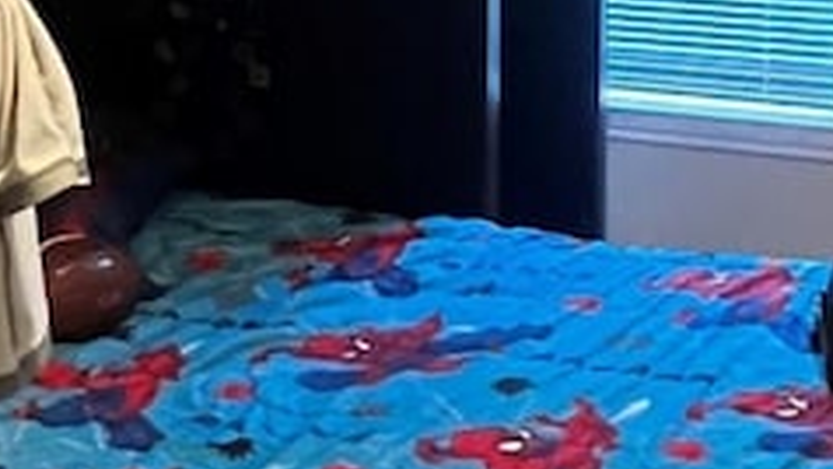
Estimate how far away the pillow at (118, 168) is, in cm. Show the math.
Opposite edges: (115, 112), (48, 239)
Real span ~ 23.6 cm
Span in pixels = sqrt((115 - 48)**2 + (239 - 112)**2) = 144 px
Focal length ~ 2200 px
Distance from the camera = focal length * real span / span in pixels = 2200 * 23.6 / 144 = 360.6 cm
